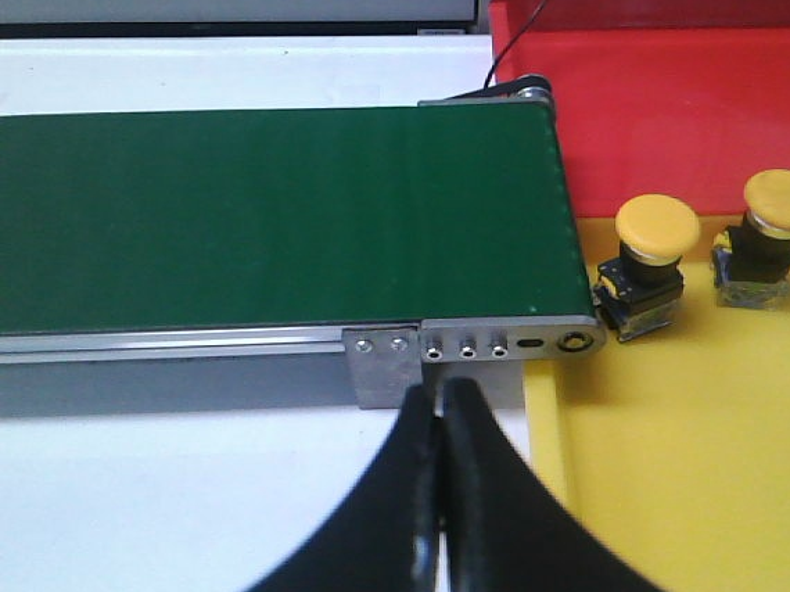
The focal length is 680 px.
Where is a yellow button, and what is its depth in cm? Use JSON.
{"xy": [657, 226], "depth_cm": 31.5}
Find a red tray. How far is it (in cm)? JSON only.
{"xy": [695, 85], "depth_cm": 50.9}
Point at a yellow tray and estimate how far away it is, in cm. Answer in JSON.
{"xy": [715, 444], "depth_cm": 32.5}
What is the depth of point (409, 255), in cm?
31.7
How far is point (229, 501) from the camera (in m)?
0.314
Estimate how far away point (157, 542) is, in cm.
30.3
